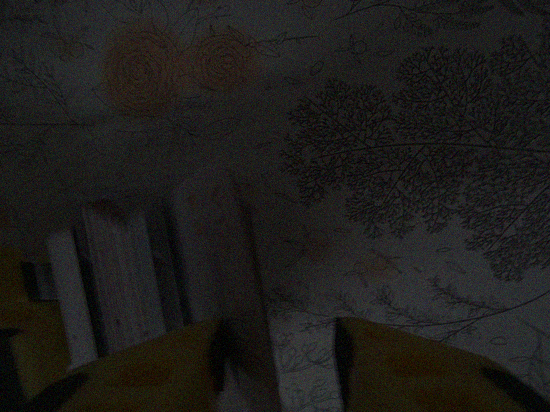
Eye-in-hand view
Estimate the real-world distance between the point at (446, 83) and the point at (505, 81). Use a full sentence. In the real scene, the point at (446, 83) and the point at (505, 81) are separated by 23 millimeters, point to point.
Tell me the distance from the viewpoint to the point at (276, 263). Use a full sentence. As far as I can tell, the point at (276, 263) is 164 millimeters from the camera.
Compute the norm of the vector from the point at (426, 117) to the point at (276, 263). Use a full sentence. Going straight from the point at (426, 117) to the point at (276, 263) covers 95 millimeters.
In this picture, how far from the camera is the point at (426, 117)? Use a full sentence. Measured from the camera, the point at (426, 117) is 145 millimeters away.
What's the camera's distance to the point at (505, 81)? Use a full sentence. The camera depth at the point at (505, 81) is 138 millimeters.
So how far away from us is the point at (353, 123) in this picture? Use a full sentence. The z-distance from the camera to the point at (353, 123) is 150 millimeters.
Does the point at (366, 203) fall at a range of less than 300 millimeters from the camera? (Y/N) Y.
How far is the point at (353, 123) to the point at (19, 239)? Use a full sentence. The point at (353, 123) and the point at (19, 239) sit about 194 millimeters from each other.
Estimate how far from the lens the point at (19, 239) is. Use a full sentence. Seen from the camera, the point at (19, 239) lies at a depth of 189 millimeters.
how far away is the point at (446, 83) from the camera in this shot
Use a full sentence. The point at (446, 83) is at a depth of 142 millimeters.
